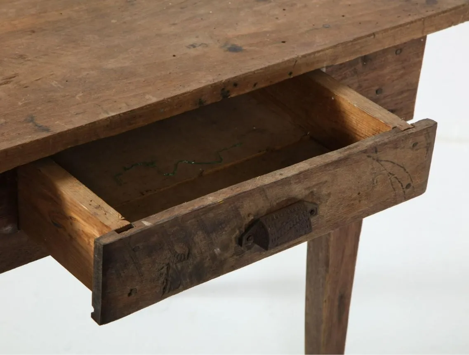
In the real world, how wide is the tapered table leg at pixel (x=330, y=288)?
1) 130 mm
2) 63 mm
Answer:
2)
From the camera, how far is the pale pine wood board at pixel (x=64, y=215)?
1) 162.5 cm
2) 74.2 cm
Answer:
1)
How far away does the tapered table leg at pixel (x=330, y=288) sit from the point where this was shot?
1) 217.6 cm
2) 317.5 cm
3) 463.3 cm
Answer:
1)
